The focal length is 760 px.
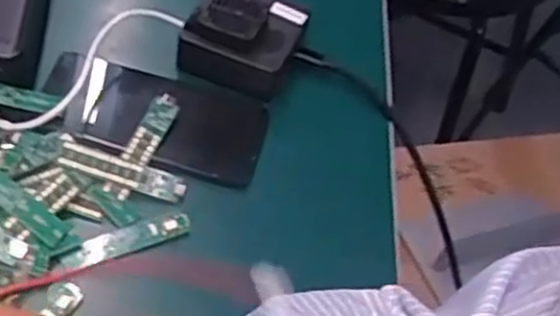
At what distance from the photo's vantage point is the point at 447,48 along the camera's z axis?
152.1cm

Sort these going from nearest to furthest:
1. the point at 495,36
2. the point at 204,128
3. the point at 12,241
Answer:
the point at 12,241, the point at 204,128, the point at 495,36

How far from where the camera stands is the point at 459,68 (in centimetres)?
154.3

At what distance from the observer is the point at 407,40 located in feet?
5.03

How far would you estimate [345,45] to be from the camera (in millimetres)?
787

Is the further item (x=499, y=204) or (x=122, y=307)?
(x=499, y=204)

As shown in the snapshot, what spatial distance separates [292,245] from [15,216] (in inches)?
6.98

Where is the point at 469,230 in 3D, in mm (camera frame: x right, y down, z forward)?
(216, 86, 933)

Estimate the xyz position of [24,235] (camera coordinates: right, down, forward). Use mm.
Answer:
(-153, 46, 439)

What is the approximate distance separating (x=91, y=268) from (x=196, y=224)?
0.07 m

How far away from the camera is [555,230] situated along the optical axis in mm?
969

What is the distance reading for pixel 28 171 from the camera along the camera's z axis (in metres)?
0.47

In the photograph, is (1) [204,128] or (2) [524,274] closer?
(2) [524,274]

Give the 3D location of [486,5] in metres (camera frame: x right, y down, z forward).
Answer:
(0.269, -0.199, 1.111)

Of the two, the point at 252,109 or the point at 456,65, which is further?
the point at 456,65

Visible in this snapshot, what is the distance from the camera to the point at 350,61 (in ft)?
2.65

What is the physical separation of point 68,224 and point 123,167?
5.0 centimetres

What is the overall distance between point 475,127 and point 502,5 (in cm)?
51.8

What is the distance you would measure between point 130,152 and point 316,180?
12.5 cm

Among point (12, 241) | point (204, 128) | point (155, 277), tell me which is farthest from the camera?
point (204, 128)

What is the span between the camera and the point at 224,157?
1.664ft

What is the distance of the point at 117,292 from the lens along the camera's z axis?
1.478 feet

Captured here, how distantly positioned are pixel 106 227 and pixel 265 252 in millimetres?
103
